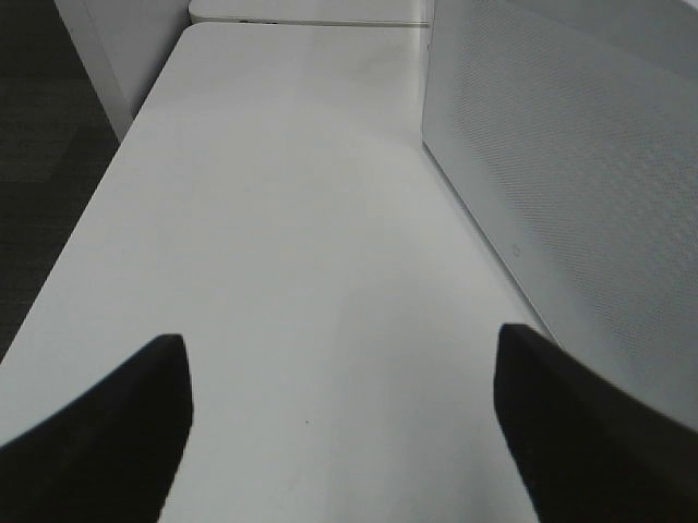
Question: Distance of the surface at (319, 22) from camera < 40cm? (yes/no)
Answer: no

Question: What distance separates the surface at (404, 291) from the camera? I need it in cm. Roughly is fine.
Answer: Around 45cm.

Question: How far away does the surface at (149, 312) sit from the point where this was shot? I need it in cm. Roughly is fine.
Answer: 44cm.

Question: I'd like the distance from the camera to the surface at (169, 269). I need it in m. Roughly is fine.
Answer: Its depth is about 0.47m.

